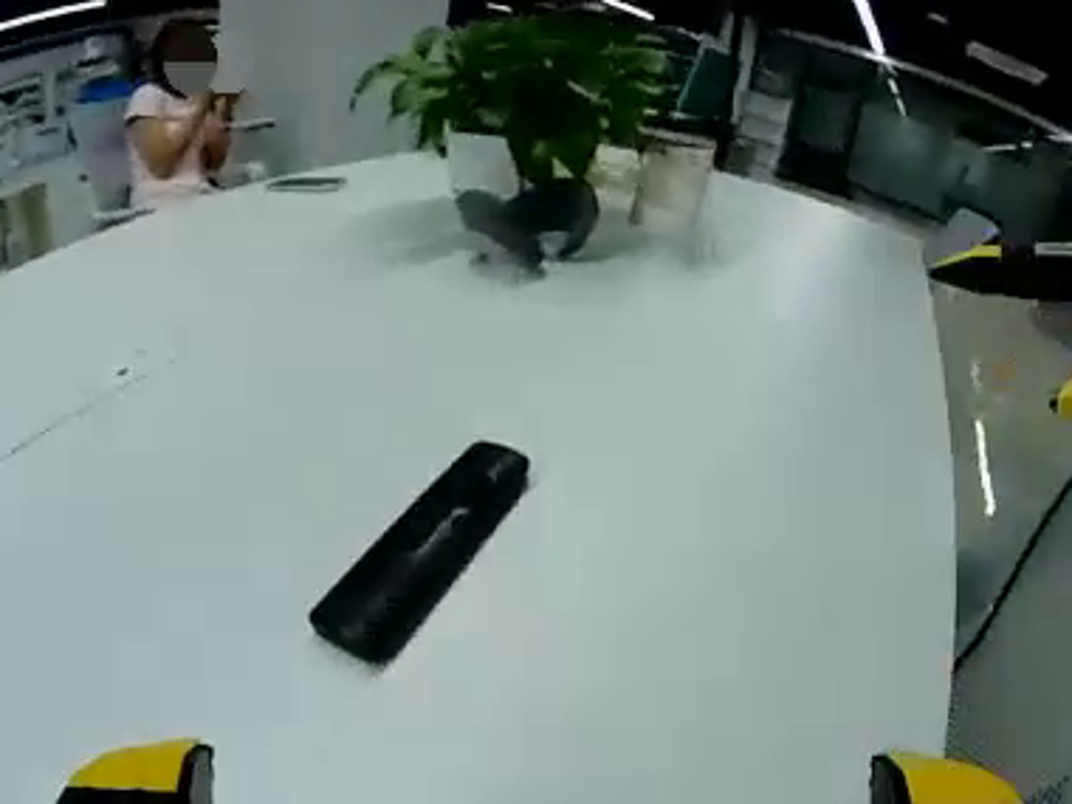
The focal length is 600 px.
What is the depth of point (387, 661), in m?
0.240
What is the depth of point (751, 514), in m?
0.340
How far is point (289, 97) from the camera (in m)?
2.241
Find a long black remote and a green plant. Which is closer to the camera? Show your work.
Long black remote: pixel (390, 591), depth ≈ 25.7 cm
Green plant: pixel (554, 83), depth ≈ 57.0 cm
Compare the depths: 25.7 < 57.0
Answer: long black remote
